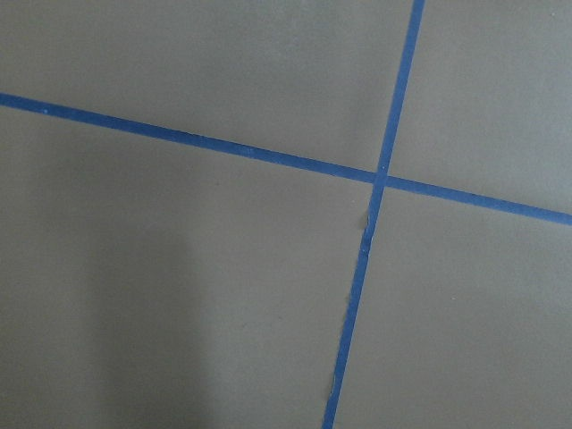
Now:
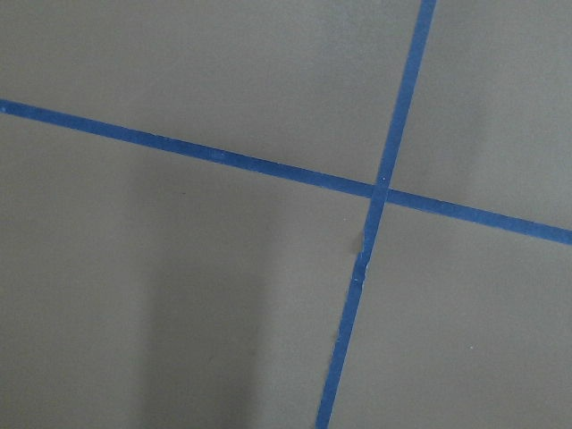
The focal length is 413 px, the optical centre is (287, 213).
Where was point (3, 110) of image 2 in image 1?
[44, 112]
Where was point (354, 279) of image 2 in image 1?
[362, 250]
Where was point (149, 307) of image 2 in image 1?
[189, 284]
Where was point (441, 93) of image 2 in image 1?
[425, 99]
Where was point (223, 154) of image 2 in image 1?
[252, 149]
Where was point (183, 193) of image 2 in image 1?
[217, 184]
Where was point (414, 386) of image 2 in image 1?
[410, 333]
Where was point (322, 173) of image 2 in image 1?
[334, 164]
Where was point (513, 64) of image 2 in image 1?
[476, 77]
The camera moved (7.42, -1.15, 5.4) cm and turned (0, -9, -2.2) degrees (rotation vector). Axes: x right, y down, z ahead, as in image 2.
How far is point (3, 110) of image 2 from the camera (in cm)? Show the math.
Same point in image 1: (44, 112)
Lens distortion: small
With the camera's turn undone = (44, 112) rotated by (0, 9, 2.2) degrees = (128, 112)
Shift in x = 128 − 3 = 125 px
Pixels from centre = 128 − 287 = -159 px
Depth = (focal length × move right − pixels from centre × move ahead) / shift = (413 × 7.42 − (-159) × 5.4) / 125 = (3064.46 − (-858.6)) / 125 = 3923.06 / 125 = 31.4 cm
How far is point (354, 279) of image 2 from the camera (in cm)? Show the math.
Same point in image 1: (362, 250)
Lens distortion: small
With the camera's turn undone = (362, 250) rotated by (0, 9, 2.2) degrees = (430, 256)
Shift in x = 430 − 354 = 76 px
Pixels from centre = 430 − 287 = 143 px
Depth = (focal length × move right − pixels from centre × move ahead) / shift = (413 × 7.42 − 143 × 5.4) / 76 = (3064.46 − 772.2) / 76 = 2292.26 / 76 = 30.2 cm
